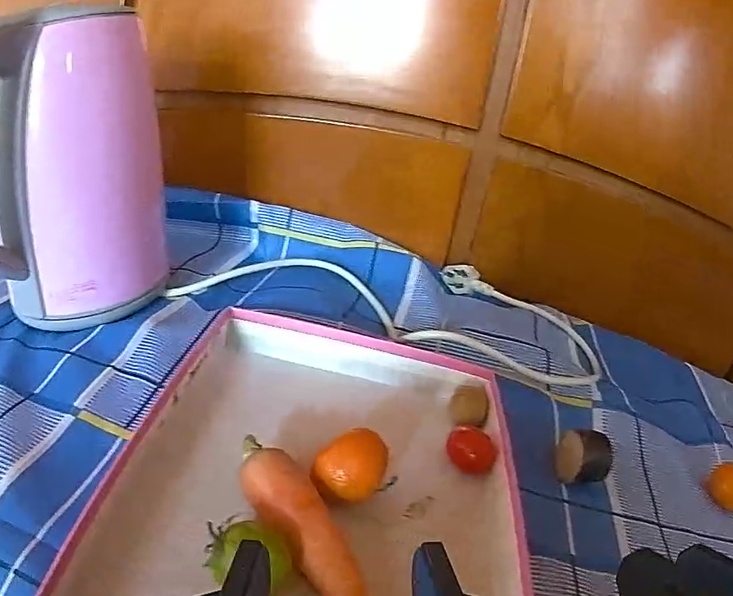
### Could you check if the carrot @ (310, 532) is closer to the camera than 38 centimeters?
yep

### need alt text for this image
Produce in a shallow tray beside a pink electric kettle on a checked cloth.

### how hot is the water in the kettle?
Can't tell from a photo.

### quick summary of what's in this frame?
A shallow pink-rimmed tray holding a carrot and some round produce sits on a blue plaid cloth, with a pink kettle and a white power cord nearby.

### what's the real distance the pink kettle @ (80, 171) to the pink-rimmed tray @ (97, 499)
about 22.7 centimeters

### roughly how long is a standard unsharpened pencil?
About 19 cm.

